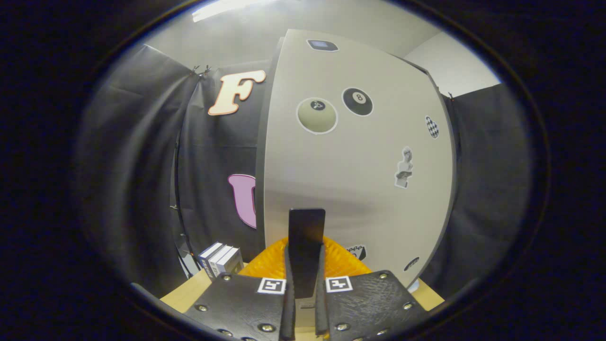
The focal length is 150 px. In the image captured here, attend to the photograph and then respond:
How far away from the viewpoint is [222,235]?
64.1 centimetres

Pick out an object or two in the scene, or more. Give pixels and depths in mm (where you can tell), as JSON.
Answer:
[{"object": "flat black handle", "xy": [307, 227], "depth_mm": 125}, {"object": "black cloth wall", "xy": [142, 166]}, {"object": "cabinet door", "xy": [350, 189]}, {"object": "wooden table", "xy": [189, 293]}]

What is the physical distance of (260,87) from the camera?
2.143 feet

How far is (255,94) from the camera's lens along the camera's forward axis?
651 mm

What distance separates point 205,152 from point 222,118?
211 millimetres

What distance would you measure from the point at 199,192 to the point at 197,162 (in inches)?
6.55

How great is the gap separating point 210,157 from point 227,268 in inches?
21.75

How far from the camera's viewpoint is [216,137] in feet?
2.072

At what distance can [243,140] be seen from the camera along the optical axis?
0.650 metres

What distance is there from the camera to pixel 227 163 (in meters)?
0.641

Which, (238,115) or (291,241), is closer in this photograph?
(291,241)

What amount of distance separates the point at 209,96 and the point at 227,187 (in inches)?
23.25

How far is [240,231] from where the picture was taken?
0.654 m

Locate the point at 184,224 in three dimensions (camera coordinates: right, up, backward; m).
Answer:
(-0.658, -0.297, -0.606)

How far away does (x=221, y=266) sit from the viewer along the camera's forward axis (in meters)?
0.373

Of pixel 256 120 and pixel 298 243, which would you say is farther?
pixel 256 120

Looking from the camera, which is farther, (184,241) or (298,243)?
(184,241)

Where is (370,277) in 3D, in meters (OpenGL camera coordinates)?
(0.036, -0.065, -0.064)
